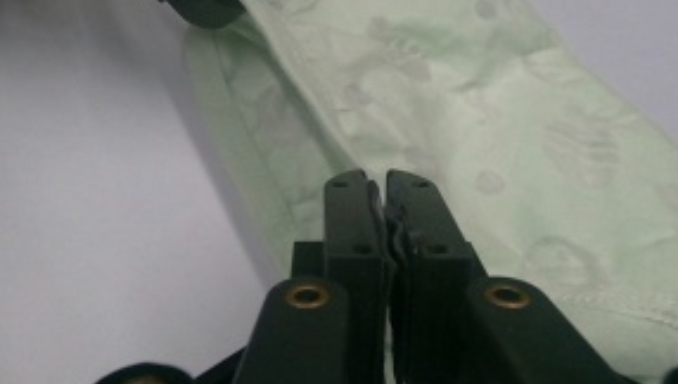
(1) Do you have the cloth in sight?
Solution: Yes
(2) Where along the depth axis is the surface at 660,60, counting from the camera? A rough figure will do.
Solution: 8 inches
